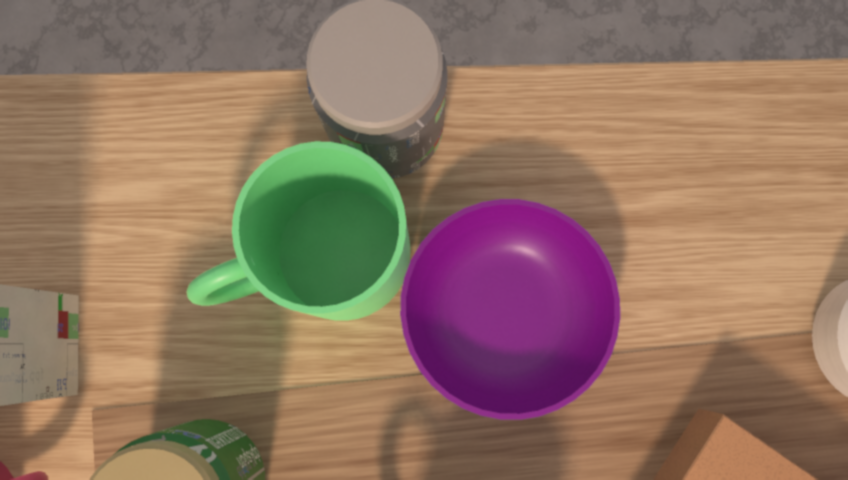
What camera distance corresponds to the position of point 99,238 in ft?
1.48

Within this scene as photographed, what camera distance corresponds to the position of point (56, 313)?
0.42 meters

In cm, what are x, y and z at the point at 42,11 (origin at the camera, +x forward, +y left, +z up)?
(130.7, 64.1, 38.4)

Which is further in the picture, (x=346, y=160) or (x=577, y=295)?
(x=577, y=295)

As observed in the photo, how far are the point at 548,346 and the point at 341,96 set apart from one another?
0.603 ft

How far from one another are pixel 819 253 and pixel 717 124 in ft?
0.31

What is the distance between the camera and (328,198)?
1.473 feet

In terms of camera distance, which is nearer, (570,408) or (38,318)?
(38,318)

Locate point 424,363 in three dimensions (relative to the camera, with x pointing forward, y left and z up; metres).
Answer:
(0.410, 0.000, -0.065)

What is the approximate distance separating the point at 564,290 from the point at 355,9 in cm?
19.1

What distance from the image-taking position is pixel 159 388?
0.44m

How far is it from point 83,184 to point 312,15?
918 mm

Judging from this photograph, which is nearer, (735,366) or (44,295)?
(44,295)

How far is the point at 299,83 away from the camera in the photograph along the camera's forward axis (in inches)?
18.20

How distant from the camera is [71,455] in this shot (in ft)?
1.42

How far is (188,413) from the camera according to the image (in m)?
0.43

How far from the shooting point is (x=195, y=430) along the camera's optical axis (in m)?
0.38
